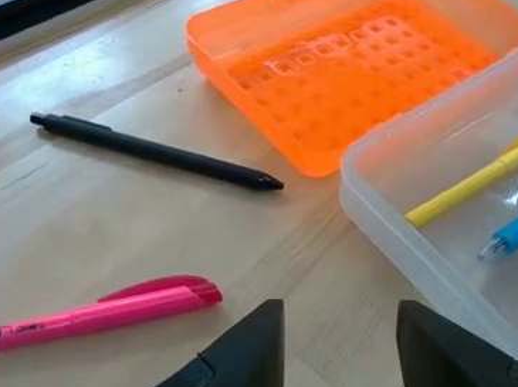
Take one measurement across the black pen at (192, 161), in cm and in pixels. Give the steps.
True size ≈ 14.6 cm
Endpoints: (30, 116), (283, 186)
Size in pixels = √((283 - 30)² + (186 - 116)²) = 263 px
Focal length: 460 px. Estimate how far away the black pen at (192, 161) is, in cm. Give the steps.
Distance = focal length · true size / size in pixels = 460 · 14.6 / 263 = 25.5 cm
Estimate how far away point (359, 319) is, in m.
0.22
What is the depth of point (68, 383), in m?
0.19
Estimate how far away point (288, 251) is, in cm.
23.3
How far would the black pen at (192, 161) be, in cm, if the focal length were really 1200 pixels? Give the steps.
Distance = focal length · true size / size in pixels = 1200 · 14.6 / 263 = 66.6 cm
